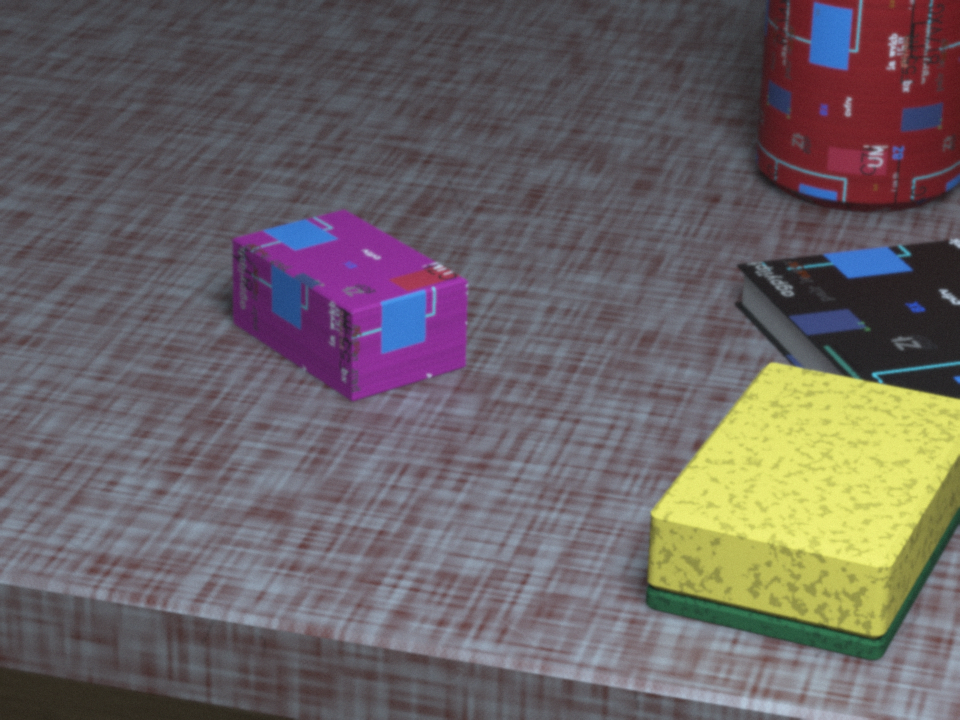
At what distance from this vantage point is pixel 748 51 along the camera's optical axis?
1.146m

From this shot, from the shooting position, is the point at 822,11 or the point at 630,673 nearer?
the point at 630,673

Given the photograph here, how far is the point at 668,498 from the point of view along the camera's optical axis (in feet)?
2.463

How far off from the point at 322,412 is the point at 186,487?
2.35 inches

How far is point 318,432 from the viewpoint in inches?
33.23

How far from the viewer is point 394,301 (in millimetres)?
857

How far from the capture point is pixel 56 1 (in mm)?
1180

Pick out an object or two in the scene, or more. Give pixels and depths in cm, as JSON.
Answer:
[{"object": "box", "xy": [349, 304], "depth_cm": 85.2}]

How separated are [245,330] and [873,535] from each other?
24.5cm

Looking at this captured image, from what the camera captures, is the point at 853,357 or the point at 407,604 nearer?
the point at 407,604

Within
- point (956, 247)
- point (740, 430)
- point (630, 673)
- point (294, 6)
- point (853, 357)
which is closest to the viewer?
point (630, 673)

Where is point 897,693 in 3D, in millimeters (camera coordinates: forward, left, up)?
(725, -104, -83)

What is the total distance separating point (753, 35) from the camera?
116.3cm

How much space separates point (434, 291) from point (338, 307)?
1.20 inches

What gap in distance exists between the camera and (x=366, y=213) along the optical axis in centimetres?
99.1

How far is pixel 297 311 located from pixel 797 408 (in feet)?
0.533

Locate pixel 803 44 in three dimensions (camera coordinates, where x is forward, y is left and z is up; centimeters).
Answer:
(98.0, -10.9, 10.6)

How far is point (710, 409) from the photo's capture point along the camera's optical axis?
2.833 ft
